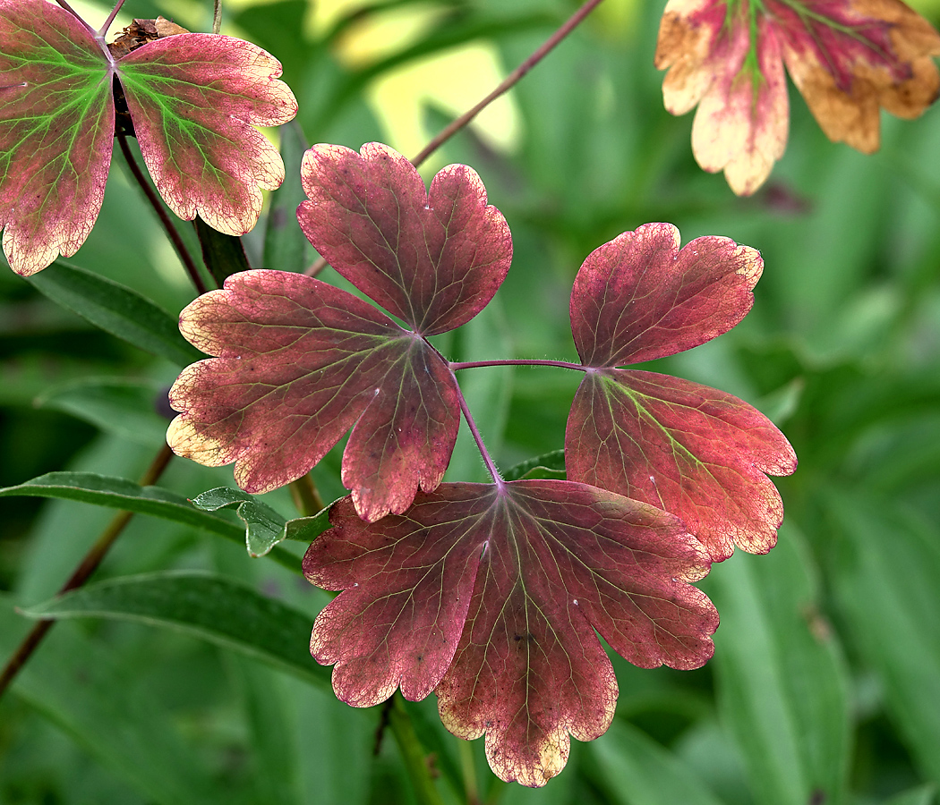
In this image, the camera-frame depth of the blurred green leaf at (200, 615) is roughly 178 mm.
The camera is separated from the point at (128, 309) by 161 mm.
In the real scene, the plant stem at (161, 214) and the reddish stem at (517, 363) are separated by 42 mm, point to point.
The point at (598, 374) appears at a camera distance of 137 mm.
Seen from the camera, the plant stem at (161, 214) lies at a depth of 143 mm.
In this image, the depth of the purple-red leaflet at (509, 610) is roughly 132 mm.
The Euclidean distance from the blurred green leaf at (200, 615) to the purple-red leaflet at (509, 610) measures 62 mm.
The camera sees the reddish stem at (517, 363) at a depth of 134 mm.
